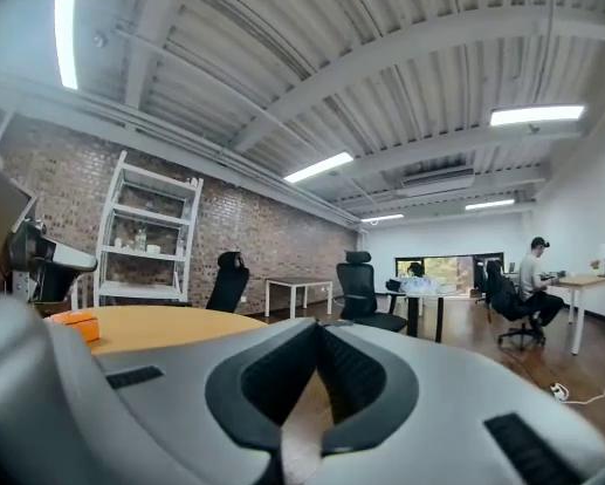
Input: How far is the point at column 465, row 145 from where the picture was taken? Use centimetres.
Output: 157.4 centimetres.
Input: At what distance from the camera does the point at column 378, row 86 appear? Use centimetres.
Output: 135.3 centimetres.
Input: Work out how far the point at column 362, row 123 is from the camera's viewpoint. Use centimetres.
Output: 193.5 centimetres.
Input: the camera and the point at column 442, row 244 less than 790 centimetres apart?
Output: Yes.
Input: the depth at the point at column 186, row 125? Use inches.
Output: 81.5 inches.
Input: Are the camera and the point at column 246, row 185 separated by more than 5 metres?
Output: No.
